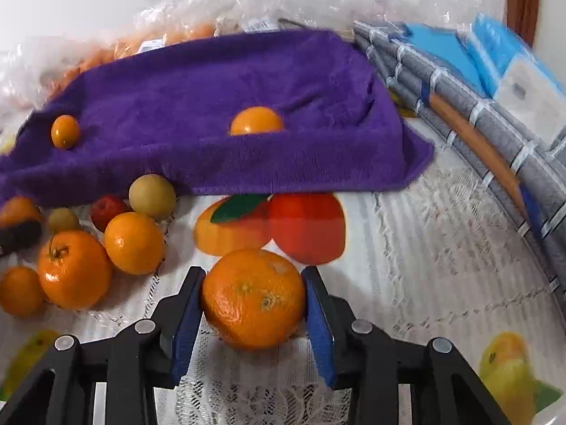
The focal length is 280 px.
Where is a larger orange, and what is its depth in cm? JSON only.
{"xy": [253, 291], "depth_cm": 9.7}
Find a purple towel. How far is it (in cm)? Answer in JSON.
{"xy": [158, 111], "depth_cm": 23.7}
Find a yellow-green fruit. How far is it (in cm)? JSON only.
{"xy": [151, 196], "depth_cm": 14.4}
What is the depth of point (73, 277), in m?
0.11
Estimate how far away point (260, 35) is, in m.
0.27
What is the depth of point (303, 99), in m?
0.21
